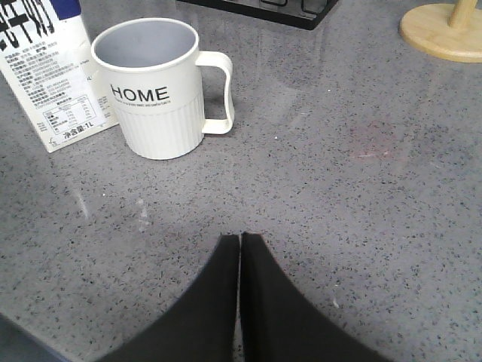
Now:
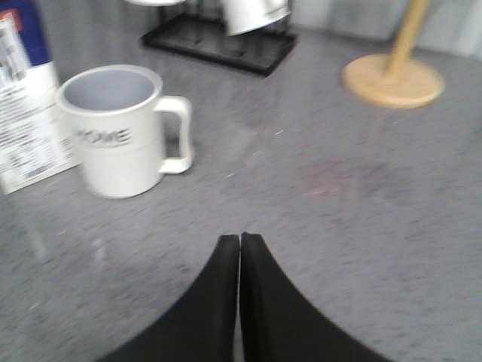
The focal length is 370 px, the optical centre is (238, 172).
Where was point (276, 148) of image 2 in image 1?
[325, 108]
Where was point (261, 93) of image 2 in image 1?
[307, 48]
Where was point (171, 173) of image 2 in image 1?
[213, 135]
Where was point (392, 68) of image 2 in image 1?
[457, 18]
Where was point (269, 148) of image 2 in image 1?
[318, 108]
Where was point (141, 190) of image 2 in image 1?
[183, 152]
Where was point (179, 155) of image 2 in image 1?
[221, 115]
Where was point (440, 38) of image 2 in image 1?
out of view
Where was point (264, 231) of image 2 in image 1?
[315, 200]
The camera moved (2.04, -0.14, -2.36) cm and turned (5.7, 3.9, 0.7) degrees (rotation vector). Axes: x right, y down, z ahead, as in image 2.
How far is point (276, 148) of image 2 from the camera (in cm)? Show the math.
Same point in image 1: (325, 108)
Lens distortion: small
Corrected for the turn = (325, 108) rotated by (-5.7, -3.9, -0.7) degrees = (297, 145)
Parallax in x = 297 − 276 = 21 px
Pixels from centre = 297 − 238 = 59 px
Depth = (focal length × move right − pixels from centre × move ahead) ÷ parallax = (370 × 2.04 − 59 × (-2.36)) ÷ 21 = (754.8 − (-139.24)) ÷ 21 = 894.04 ÷ 21 = 42.6 cm
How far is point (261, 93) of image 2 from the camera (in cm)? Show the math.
Same point in image 1: (307, 48)
Lens distortion: small
Corrected for the turn = (307, 48) rotated by (-5.7, -3.9, -0.7) degrees = (278, 88)
Parallax in x = 278 − 261 = 17 px
Pixels from centre = 278 − 238 = 40 px
Depth = (focal length × move right − pixels from centre × move ahead) ÷ parallax = (370 × 2.04 − 40 × (-2.36)) ÷ 17 = (754.8 − (-94.4)) ÷ 17 = 849.2 ÷ 17 = 50.0 cm
